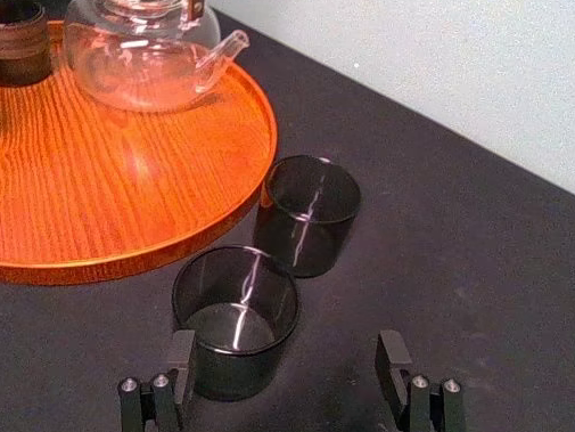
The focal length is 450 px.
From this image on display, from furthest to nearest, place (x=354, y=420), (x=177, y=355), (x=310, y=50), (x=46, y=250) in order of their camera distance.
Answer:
1. (x=310, y=50)
2. (x=46, y=250)
3. (x=354, y=420)
4. (x=177, y=355)

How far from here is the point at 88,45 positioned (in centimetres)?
36.6

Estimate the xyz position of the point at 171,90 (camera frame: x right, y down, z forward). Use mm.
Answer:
(-101, -109, 385)

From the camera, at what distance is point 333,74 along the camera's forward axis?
1.708 feet

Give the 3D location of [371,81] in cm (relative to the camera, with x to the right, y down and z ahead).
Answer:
(9.8, -15.6, 52.2)

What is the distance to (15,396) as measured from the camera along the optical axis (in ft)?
0.736

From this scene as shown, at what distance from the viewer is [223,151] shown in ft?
1.273

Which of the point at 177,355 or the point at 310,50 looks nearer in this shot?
the point at 177,355

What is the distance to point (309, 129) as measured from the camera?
1.431 ft

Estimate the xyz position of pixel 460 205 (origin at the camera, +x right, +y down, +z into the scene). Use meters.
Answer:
(0.151, -0.009, 0.396)

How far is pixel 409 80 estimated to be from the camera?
49.4 centimetres

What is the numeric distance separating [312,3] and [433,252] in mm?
331

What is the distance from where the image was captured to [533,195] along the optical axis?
0.424 m

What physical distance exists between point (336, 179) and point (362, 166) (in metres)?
0.096

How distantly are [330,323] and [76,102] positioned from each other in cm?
30.2

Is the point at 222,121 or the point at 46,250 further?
the point at 222,121

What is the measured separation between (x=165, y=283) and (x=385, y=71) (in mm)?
354

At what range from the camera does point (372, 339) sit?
286 millimetres

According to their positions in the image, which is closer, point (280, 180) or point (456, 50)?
point (280, 180)

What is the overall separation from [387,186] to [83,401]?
0.283m

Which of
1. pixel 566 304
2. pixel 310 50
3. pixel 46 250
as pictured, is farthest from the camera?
pixel 310 50

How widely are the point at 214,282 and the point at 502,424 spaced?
0.185 m

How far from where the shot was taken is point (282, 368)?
0.262 meters
